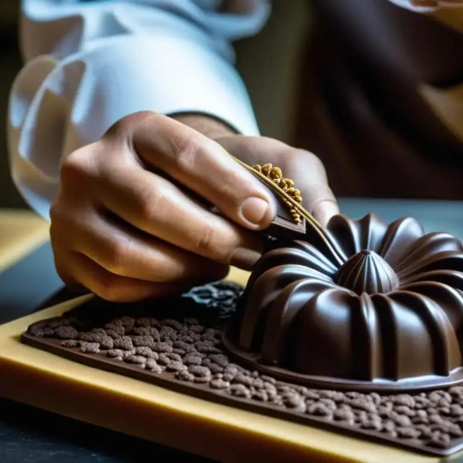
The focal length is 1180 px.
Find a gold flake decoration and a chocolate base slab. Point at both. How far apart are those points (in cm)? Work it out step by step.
Gold flake decoration: pixel (283, 185), depth ≈ 57.7 cm
Chocolate base slab: pixel (351, 384), depth ≈ 50.5 cm
Offset in the image plane ≈ 9.3 cm
Depth offset = 57.7 − 50.5 = 7.2 cm
Straight-line distance = √(offset in the image plane² + depth offset²) = √(9.3² + 7.2²) = 11.8 cm
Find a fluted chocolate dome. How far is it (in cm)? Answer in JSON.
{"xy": [363, 310], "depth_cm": 51.7}
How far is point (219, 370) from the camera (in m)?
0.52
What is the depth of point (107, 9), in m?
0.81
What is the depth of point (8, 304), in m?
0.67
